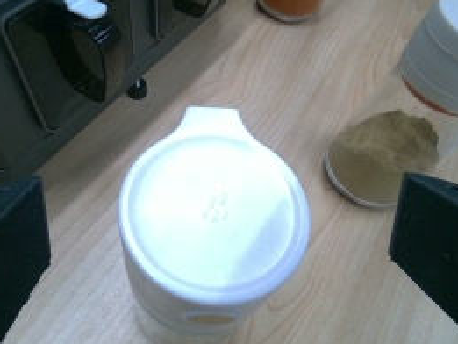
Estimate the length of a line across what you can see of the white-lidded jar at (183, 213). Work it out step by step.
Real size ≈ 6.7 cm
Opposite edges: (135, 162), (264, 299)
Size in the image = √((264 - 135)² + (299 - 162)²) = 188 px
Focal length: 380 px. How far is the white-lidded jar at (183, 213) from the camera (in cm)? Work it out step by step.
Distance = focal length · real size / size in the image = 380 · 6.7 / 188 = 13.5 cm
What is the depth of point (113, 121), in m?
0.338
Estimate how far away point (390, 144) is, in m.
0.253
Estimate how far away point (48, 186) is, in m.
0.299
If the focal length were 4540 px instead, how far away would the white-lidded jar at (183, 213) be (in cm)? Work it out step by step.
Distance = focal length · real size / size in the image = 4540 · 6.7 / 188 = 161.8 cm
